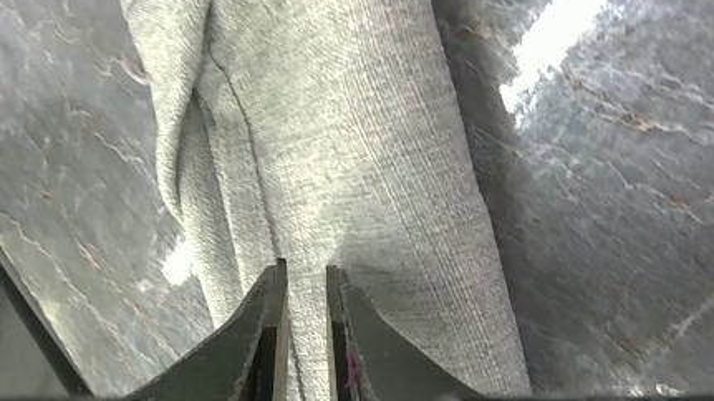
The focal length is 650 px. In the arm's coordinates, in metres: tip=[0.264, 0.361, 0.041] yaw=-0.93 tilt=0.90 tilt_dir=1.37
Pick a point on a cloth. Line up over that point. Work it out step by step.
Cloth: at (312, 149)
Where the gripper would land: (378, 250)
Offset right in the picture ≈ -0.005 m
Offset up in the picture ≈ 0.029 m
Picture right, in the arm's axes = (cos(yaw), sin(yaw)) = (cos(-0.93), sin(-0.93)) = (0.598, -0.802)
Picture up, in the arm's axes = (-sin(yaw), cos(yaw)) = (0.802, 0.598)
Move = offset right × picture right + offset up × picture up = -0.005 × (0.598, -0.802) + 0.029 × (0.802, 0.598) = (0.020, 0.021) m
Goal = tip + move = (0.264, 0.361) + (0.020, 0.021) = (0.284, 0.382) m
Distance to move = √(0.020² + 0.021²) = 0.029 m
Lined up before moving (within 0.02 m)? 0.029 ≥ 0.02, so no
